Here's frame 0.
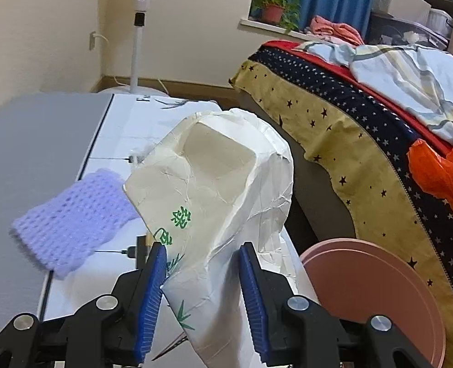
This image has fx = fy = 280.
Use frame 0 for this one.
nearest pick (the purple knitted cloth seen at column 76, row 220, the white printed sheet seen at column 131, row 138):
The purple knitted cloth
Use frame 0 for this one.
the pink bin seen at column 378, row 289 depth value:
373mm
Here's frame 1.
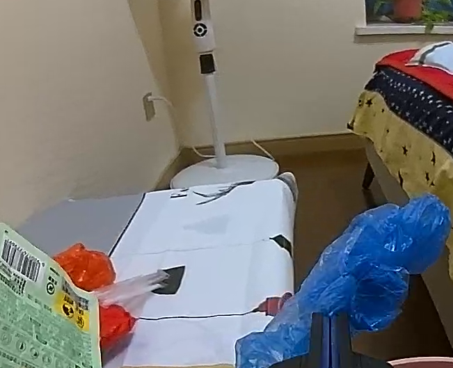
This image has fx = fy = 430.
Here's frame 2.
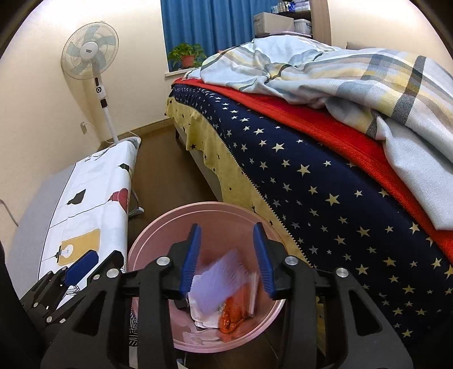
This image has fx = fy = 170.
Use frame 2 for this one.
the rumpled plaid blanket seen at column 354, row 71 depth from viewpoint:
140mm
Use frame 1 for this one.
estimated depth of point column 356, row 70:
1556mm
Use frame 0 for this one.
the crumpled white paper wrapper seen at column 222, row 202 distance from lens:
118mm
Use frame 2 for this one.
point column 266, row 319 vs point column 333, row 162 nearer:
Point column 333, row 162
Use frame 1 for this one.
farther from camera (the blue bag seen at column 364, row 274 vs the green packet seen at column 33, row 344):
The green packet
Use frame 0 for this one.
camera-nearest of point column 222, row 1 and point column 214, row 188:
Point column 214, row 188
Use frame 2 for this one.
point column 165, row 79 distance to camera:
1241mm
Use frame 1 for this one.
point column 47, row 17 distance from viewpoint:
821mm
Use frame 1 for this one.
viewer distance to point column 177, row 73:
1635mm
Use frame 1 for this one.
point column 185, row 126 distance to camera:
1711mm
